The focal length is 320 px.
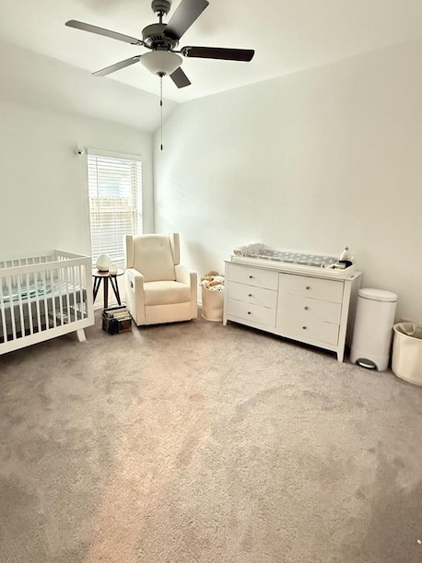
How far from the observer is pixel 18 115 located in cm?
304

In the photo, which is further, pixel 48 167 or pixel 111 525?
pixel 48 167

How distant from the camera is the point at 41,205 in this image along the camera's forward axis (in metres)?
3.41

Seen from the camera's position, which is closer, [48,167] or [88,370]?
[88,370]

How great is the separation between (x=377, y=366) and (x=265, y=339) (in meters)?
0.98

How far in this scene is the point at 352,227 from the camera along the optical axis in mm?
3174

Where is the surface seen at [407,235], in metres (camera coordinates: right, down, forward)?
(1.66, -0.41, 2.92)

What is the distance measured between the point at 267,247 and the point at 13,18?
3051 mm

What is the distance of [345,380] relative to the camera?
8.93 ft

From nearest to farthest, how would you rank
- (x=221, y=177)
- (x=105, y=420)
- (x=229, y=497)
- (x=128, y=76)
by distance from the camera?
(x=229, y=497) < (x=105, y=420) < (x=128, y=76) < (x=221, y=177)

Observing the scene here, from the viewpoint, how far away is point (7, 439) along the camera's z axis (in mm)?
1834

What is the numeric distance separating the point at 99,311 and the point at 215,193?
2.10m

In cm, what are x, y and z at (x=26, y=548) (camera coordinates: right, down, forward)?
(-76, 108, 130)

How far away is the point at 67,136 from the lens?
11.5 feet

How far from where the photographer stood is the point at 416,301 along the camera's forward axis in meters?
2.96

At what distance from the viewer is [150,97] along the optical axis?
3.78 metres

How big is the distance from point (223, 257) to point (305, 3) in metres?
2.63

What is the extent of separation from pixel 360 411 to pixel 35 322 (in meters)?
2.75

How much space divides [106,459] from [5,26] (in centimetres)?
307

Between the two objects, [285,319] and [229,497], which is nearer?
[229,497]

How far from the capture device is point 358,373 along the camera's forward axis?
2827mm

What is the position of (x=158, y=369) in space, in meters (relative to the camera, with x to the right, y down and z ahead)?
(-0.46, 0.72, 2.70)

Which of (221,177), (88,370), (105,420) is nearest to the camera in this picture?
(105,420)
